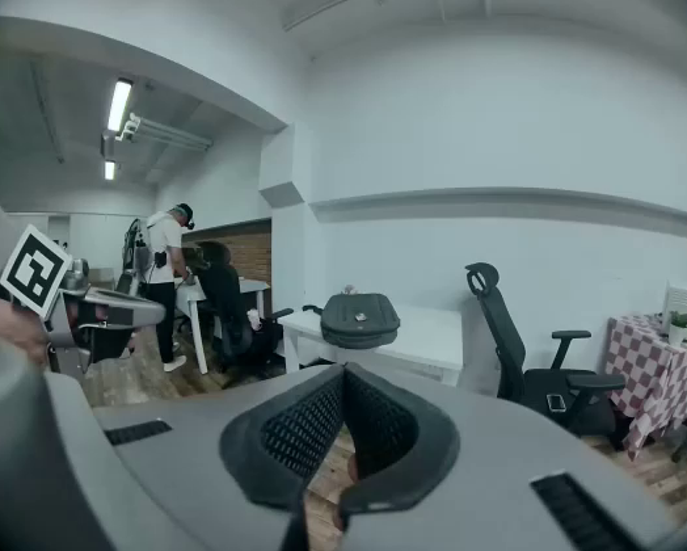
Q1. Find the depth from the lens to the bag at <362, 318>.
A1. About 0.84m.

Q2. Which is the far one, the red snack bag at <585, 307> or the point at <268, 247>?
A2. I can't answer that: there isn't a red snack bag in the photo.

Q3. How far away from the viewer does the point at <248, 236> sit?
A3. About 2.18m.

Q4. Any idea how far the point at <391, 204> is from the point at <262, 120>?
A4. About 1.22m.

